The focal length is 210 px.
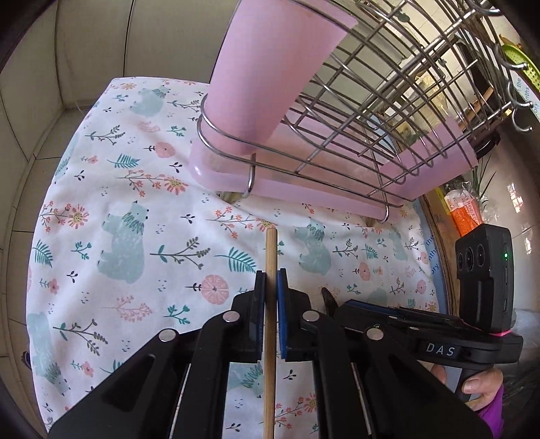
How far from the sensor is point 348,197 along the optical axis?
198 mm

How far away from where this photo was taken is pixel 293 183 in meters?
0.17

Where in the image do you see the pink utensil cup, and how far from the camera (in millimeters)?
[270,71], 88 millimeters

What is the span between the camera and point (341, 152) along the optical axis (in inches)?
8.71

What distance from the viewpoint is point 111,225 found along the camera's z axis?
0.411ft

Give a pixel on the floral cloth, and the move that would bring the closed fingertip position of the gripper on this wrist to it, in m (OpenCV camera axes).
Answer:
(135, 203), offset (-0.108, -0.051, 0.010)

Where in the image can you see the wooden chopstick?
[270,270]

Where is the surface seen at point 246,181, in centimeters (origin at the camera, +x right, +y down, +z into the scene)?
(-1.8, -3.1, 15.5)

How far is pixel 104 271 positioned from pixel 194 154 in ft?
0.37

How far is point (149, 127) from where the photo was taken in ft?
0.54

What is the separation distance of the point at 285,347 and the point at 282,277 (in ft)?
0.15

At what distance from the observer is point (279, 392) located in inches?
4.89

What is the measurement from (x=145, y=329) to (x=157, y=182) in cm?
11.4

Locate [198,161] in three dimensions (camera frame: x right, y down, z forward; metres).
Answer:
(-0.055, -0.047, 0.147)

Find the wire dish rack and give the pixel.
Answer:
(354, 111)

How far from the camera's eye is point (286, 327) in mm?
78

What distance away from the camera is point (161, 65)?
1.847 feet

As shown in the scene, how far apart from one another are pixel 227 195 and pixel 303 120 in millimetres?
121

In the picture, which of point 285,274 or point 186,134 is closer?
point 285,274

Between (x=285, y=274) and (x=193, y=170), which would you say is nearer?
(x=285, y=274)

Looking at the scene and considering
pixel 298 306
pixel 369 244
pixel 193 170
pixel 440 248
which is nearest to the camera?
pixel 298 306
